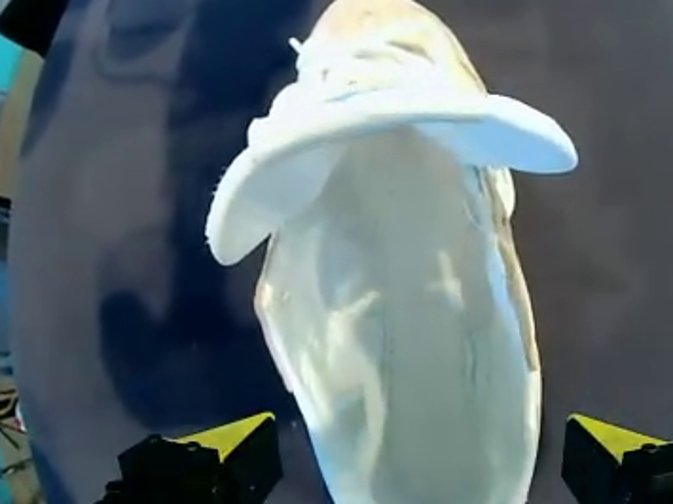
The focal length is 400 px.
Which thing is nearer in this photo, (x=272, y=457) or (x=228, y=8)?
(x=272, y=457)

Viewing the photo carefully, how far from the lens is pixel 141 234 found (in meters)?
0.26

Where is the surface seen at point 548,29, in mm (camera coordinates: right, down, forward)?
(137, -159, 217)

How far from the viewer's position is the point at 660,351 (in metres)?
0.18

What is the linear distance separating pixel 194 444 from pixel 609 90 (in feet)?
0.94

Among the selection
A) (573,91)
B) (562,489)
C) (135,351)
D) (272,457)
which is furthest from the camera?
(135,351)

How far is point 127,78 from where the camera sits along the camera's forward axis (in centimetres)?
29.0

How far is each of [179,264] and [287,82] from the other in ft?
0.45

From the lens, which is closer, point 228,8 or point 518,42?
point 518,42

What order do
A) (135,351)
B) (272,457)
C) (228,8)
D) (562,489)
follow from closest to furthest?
1. (272,457)
2. (562,489)
3. (135,351)
4. (228,8)

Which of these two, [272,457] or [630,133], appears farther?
[630,133]

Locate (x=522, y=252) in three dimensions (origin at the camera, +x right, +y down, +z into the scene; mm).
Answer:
(103, 0, 206)

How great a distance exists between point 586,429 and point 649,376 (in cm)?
15.8

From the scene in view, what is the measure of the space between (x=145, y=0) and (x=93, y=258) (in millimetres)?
249

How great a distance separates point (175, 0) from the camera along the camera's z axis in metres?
0.29

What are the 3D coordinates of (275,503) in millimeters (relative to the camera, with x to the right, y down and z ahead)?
(-47, 158, 219)

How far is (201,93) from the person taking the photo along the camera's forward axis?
267mm

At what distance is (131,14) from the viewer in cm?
30.7

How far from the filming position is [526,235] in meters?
0.21

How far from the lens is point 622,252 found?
0.19 metres

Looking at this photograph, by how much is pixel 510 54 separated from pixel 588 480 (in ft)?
0.81

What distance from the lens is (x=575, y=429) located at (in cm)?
8.7
